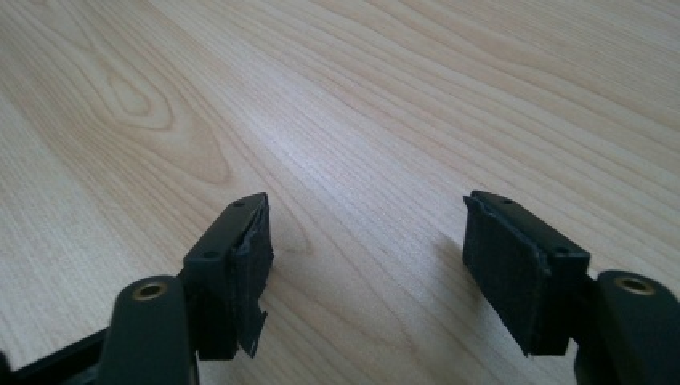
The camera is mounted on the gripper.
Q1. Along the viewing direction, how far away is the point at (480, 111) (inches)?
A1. 5.5

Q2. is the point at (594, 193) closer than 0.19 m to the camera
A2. Yes.

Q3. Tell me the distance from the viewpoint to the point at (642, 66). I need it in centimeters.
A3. 15.4

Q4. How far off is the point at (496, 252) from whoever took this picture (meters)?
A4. 0.078

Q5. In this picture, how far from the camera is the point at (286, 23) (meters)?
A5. 0.170

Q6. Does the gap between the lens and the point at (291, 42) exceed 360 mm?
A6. No.

